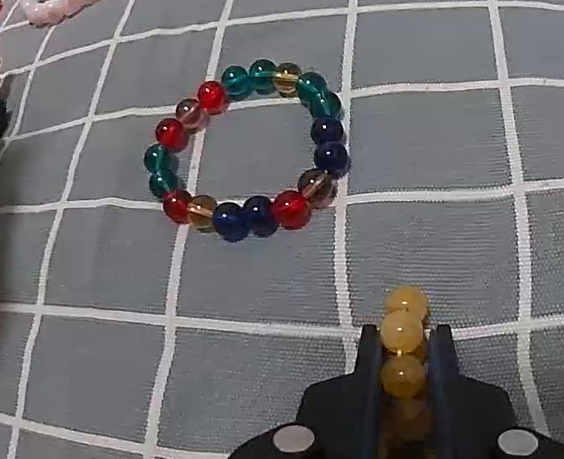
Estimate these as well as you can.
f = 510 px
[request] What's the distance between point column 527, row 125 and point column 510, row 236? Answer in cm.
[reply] 3.6 centimeters
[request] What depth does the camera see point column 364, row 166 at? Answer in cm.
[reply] 14.1 centimeters
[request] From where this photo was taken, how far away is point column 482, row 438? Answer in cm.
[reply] 7.6 centimeters
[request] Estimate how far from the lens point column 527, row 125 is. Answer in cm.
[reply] 13.1 centimeters
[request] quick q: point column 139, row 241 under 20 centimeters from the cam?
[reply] yes
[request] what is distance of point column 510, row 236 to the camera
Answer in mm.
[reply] 120 millimeters
